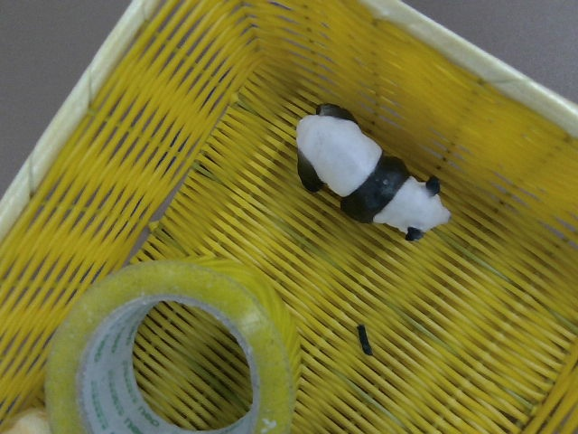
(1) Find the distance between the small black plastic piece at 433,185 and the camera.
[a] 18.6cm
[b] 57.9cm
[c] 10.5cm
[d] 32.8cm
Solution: [a] 18.6cm
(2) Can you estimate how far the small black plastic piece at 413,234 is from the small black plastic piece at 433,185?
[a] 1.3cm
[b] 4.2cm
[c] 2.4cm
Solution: [c] 2.4cm
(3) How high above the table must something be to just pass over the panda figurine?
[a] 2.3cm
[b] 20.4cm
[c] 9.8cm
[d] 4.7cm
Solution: [d] 4.7cm
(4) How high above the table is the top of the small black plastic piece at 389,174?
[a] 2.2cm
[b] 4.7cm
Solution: [b] 4.7cm
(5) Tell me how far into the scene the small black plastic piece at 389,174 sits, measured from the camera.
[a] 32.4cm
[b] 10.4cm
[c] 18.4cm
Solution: [c] 18.4cm
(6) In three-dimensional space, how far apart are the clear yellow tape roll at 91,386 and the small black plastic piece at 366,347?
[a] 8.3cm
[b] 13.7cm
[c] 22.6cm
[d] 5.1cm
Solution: [b] 13.7cm
